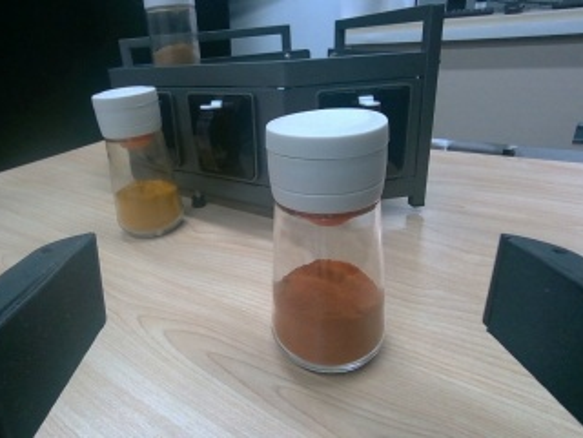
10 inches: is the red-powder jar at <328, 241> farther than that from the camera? no
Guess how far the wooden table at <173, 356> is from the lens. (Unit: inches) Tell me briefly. I'd say 10.3 inches.
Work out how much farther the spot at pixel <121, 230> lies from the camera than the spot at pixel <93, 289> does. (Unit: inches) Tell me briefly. I'd say 14.0 inches.
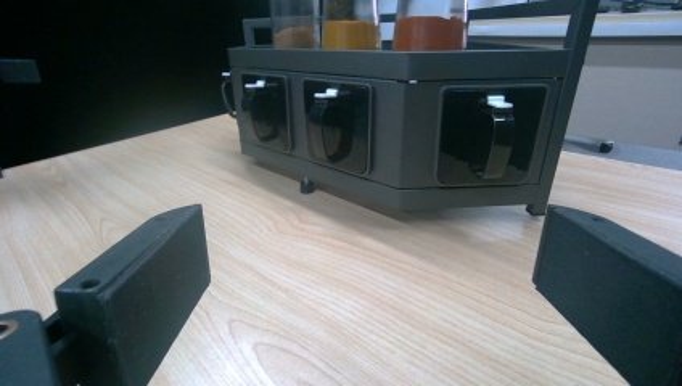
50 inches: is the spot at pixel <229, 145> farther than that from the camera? no
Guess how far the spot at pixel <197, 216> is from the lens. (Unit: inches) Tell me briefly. I'd say 3.5 inches.
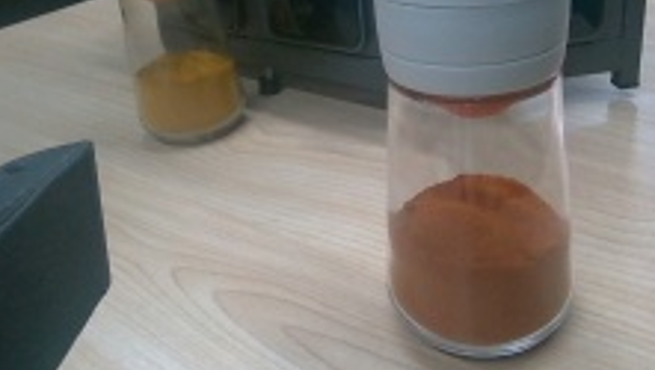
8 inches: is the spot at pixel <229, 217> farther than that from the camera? yes
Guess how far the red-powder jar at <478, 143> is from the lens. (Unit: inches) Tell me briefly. I'd say 8.0 inches.
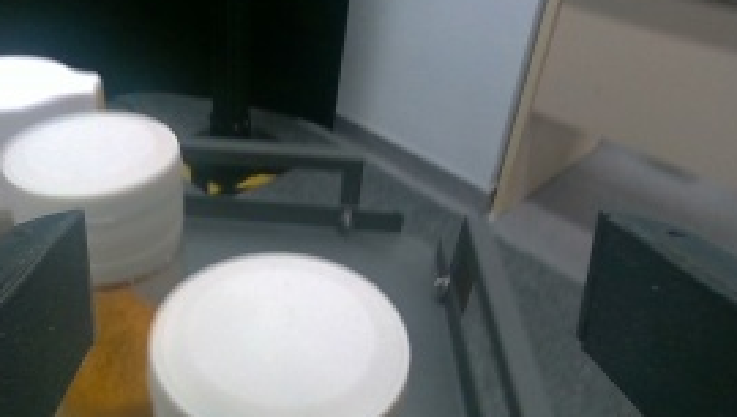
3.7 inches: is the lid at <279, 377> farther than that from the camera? yes
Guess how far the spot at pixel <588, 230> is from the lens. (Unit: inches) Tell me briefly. I'd say 68.8 inches.
